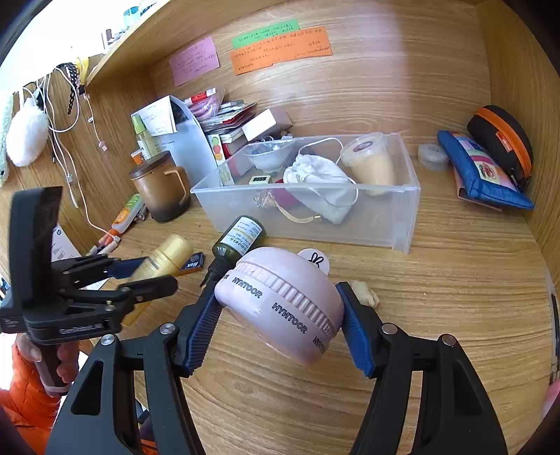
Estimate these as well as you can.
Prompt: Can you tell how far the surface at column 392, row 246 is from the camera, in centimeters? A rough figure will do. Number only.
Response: 20

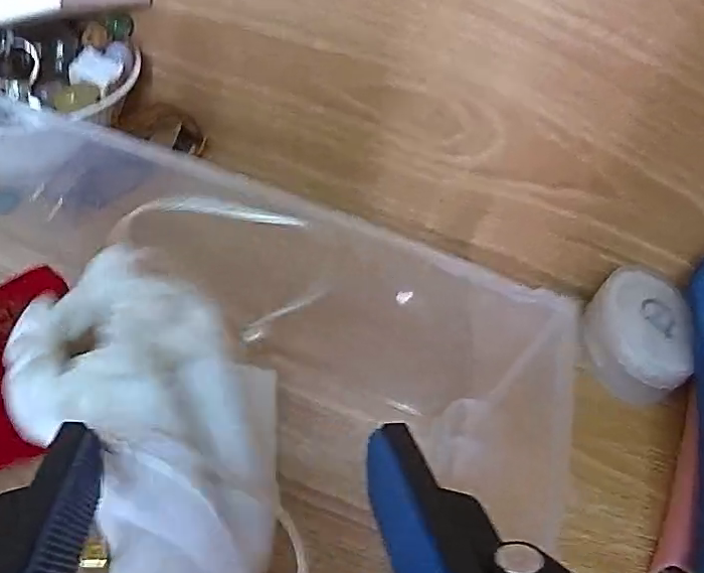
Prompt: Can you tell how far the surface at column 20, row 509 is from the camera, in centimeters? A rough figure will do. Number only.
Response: 8

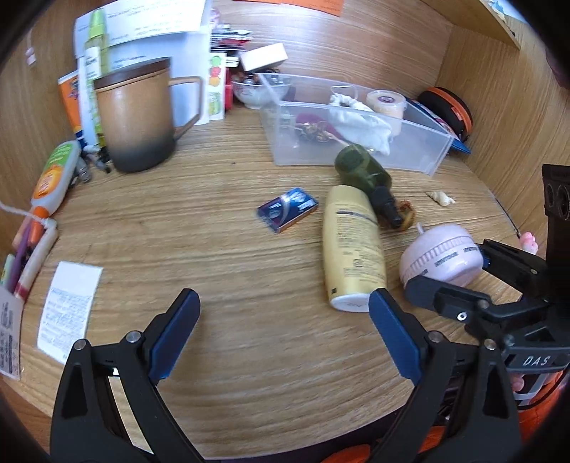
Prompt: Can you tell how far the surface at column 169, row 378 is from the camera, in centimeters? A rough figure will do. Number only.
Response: 9

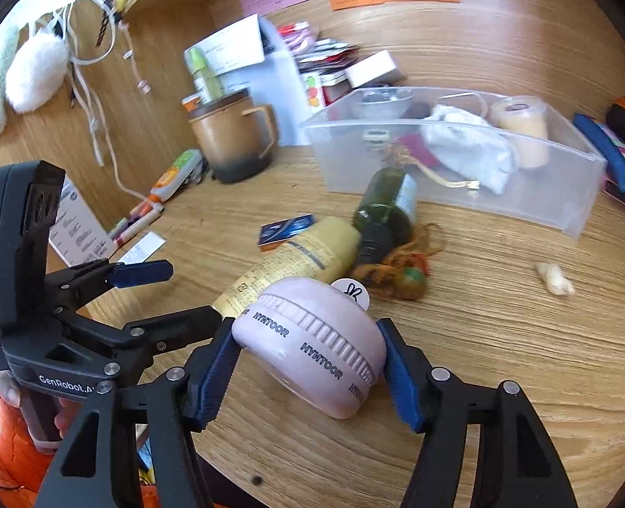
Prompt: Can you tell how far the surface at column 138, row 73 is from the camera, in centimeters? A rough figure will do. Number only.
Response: 28

